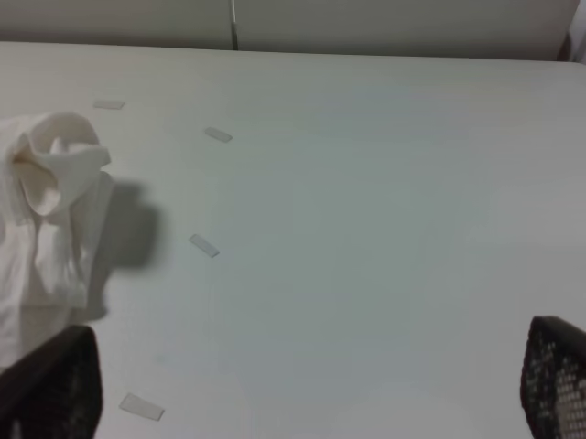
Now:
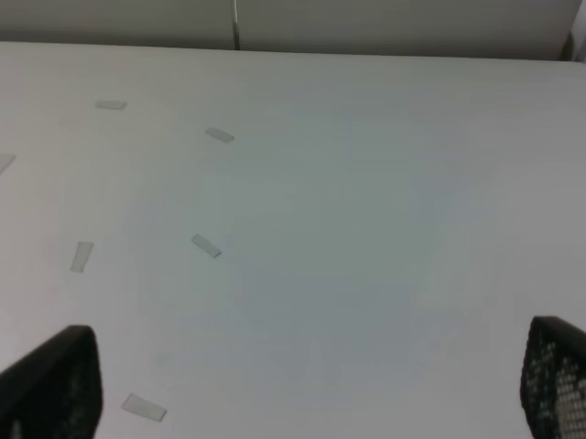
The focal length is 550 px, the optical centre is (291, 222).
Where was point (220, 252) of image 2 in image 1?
[218, 252]
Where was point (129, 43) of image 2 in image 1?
[127, 43]
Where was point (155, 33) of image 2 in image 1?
[153, 33]
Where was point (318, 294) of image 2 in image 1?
[315, 293]
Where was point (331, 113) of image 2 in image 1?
[330, 113]
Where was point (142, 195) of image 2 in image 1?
[140, 194]
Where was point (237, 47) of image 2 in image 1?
[235, 47]
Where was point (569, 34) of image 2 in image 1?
[566, 33]
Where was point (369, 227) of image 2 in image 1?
[367, 226]
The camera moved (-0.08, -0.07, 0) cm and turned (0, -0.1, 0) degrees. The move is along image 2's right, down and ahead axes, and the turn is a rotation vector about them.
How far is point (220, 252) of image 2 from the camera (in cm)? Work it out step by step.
Same point in image 1: (218, 252)
Lens distortion: small
Without the rotation = (218, 252) rotated by (0, 0.1, 0) degrees = (219, 252)
Parallax in x = 219 - 220 = -1 px, too small to triangulate
Estimated depth ≈ 41.6 cm
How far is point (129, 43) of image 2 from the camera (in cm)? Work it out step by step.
Same point in image 1: (127, 43)
Lens distortion: small
Without the rotation = (127, 43) rotated by (0, 0.1, 0) degrees = (128, 43)
Parallax in x = 128 - 129 = -1 px, too small to triangulate
Estimated depth ≈ 69.8 cm
